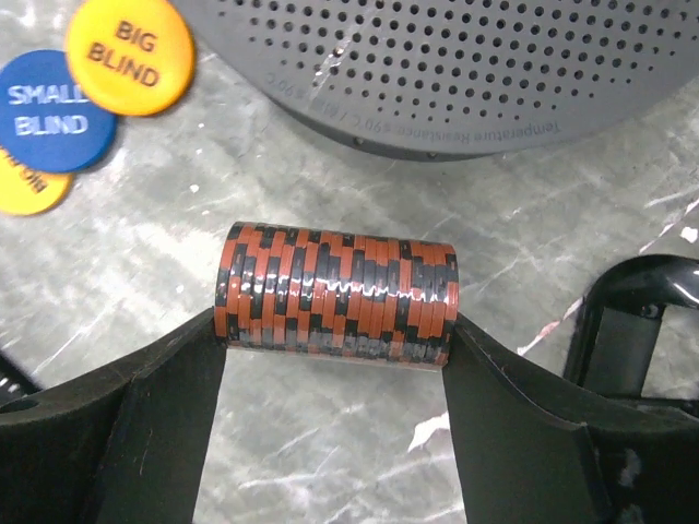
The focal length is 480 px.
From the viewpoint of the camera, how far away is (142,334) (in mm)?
212

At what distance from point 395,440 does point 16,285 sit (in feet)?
0.605

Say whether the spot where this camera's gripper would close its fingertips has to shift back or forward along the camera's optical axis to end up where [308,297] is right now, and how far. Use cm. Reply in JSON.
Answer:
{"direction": "back", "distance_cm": 2.0}

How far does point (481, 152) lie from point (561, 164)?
0.083m

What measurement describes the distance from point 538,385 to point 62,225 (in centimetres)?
20.3

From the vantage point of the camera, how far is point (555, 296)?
203 millimetres

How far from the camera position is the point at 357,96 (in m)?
0.127

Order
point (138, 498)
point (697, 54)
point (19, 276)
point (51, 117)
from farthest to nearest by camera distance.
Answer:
point (19, 276), point (51, 117), point (697, 54), point (138, 498)

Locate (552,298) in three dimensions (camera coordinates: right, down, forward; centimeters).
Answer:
(8.7, 1.6, 20.3)

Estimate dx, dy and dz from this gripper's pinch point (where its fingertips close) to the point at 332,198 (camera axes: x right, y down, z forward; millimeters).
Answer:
(-2, -45, 49)

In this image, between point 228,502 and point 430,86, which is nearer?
point 430,86

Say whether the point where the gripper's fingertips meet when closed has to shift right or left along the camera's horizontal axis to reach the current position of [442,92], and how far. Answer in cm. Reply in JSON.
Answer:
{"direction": "right", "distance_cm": 3.0}

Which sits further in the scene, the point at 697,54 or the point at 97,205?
the point at 97,205

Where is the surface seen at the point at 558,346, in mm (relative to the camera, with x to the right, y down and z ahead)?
(92, 37, 206)

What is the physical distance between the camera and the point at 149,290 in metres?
0.209

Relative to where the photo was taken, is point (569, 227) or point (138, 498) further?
point (569, 227)

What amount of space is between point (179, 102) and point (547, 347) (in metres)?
0.188

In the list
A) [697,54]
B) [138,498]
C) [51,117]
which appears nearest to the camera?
[138,498]

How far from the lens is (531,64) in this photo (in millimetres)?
125

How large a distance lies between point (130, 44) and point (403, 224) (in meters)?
0.130

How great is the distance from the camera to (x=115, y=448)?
0.250 feet

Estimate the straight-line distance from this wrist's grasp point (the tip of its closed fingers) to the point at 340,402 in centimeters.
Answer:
7.9

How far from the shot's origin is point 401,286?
0.429 feet

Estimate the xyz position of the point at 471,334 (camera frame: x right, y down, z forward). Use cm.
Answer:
(3.0, 1.8, 11.6)

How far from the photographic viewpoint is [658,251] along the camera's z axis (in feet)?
0.649

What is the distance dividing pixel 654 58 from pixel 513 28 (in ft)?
0.124

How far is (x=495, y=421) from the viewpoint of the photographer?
0.090m
